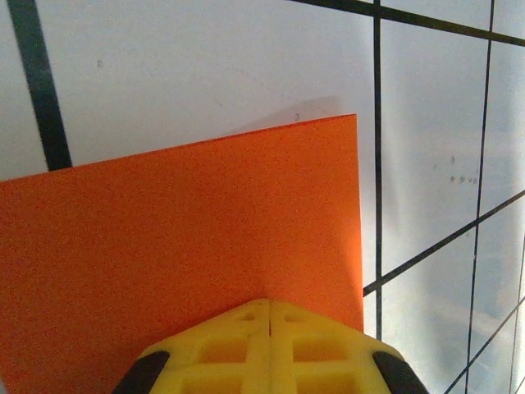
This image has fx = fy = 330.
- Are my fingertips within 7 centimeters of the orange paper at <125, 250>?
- yes
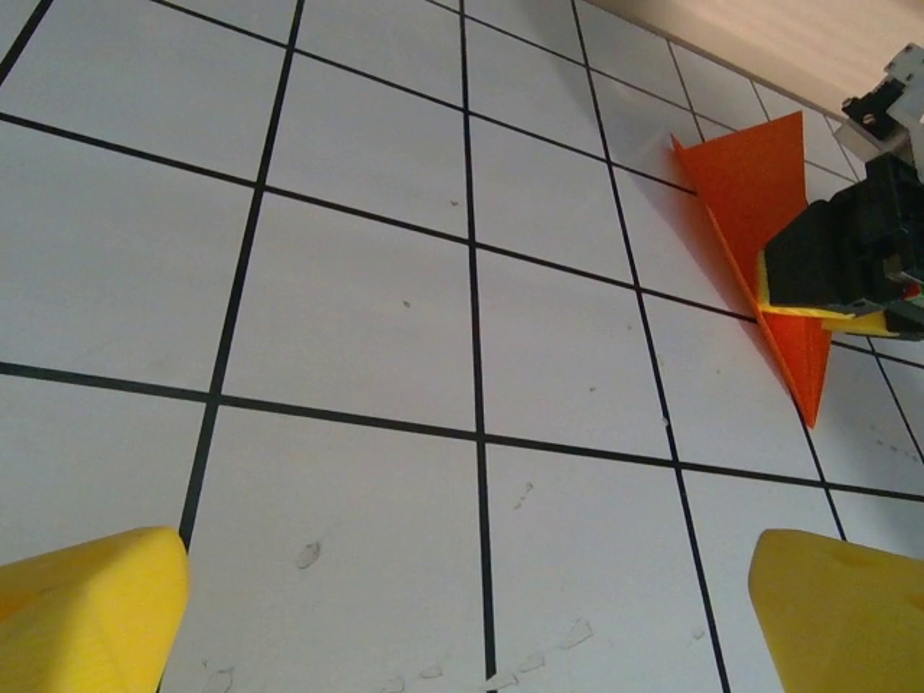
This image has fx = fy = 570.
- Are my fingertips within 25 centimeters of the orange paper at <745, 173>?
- no
